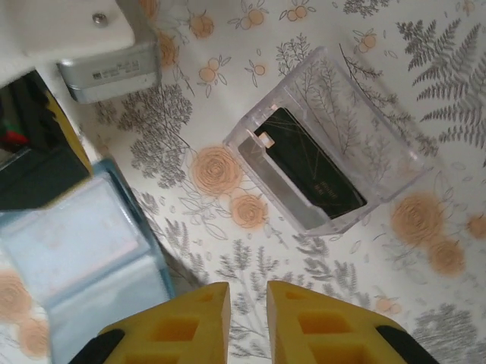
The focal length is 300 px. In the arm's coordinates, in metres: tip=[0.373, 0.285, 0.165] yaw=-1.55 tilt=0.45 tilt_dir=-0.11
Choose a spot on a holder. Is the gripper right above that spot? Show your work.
Holder: pixel (76, 258)
Going straight down, the gripper lands at: (235, 226)
Error right in the image ≈ -0.124 m
Error up in the image ≈ -0.020 m
Image right, in the arm's axes = (cos(yaw), sin(yaw)) = (cos(-1.55), sin(-1.55)) = (0.021, -1.000)
Image up, in the arm's axes = (-sin(yaw), cos(yaw)) = (1.000, 0.021)
Move = error right · image right + error up · image up = -0.124 · (0.021, -1.000) + (-0.020) · (1.000, 0.021) = (-0.023, 0.124) m
Goal = tip + move = (0.373, 0.285) + (-0.023, 0.124) = (0.350, 0.409) m
Distance to move = √((-0.023)² + 0.124²) = 0.126 m
Lined up (within 0.02 m)? 0.126 ≥ 0.02, so no
